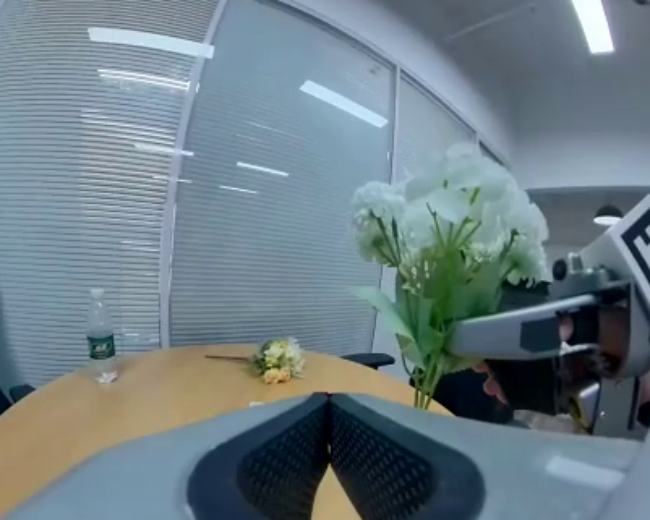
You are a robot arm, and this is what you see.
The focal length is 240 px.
straight-line distance the small yellow bouquet @ (279,360) to the round table @ (119,409) = 16.3 inches.
viewer distance to the surface at (333,120) = 46.2 inches.
depth of the surface at (326,371) = 27.8 inches.
the surface at (180,268) observed depth = 33.7 inches.
the round table @ (119,409) observed depth = 14.7 inches.
